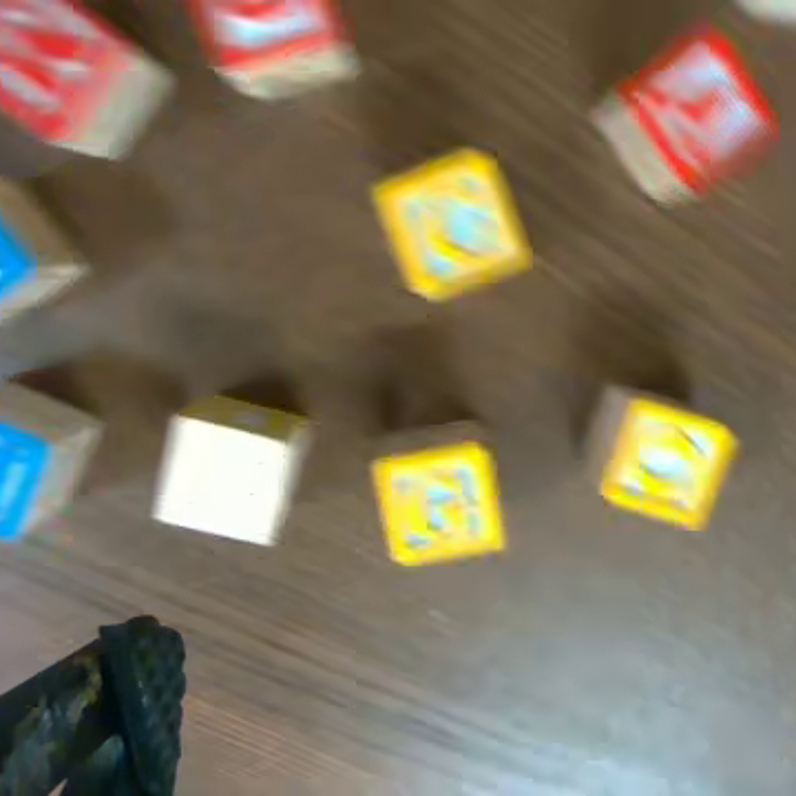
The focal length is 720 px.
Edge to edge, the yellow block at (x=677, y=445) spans 3.3 centimeters.
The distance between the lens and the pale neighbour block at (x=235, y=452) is 19.2 centimeters.
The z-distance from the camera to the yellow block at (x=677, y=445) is 20.4 centimeters.
